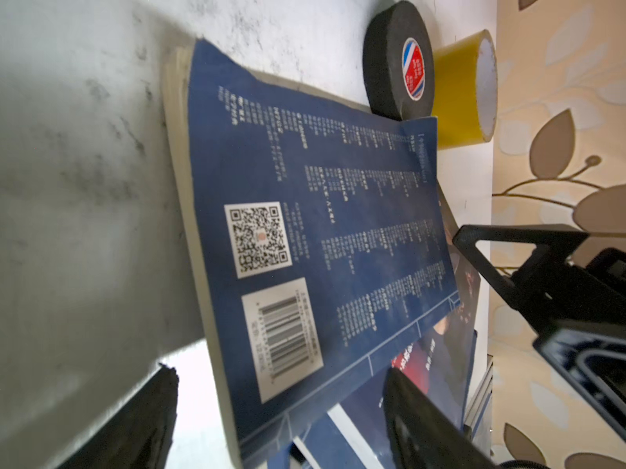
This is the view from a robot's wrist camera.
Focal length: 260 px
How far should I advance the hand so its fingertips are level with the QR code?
0.025 meters
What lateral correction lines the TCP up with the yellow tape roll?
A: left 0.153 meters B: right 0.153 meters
B
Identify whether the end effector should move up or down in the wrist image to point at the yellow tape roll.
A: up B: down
A
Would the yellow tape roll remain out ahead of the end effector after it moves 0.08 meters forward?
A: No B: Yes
B
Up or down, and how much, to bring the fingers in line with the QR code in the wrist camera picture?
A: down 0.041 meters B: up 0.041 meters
B
